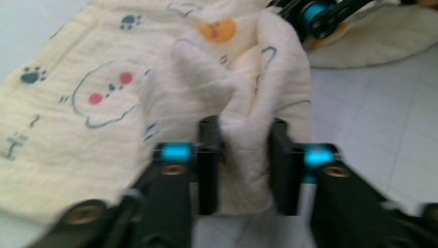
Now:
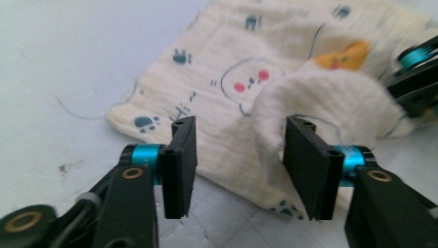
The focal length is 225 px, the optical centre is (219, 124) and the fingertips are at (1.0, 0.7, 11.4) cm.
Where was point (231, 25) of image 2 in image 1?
[105, 27]
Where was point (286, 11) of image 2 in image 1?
[167, 7]
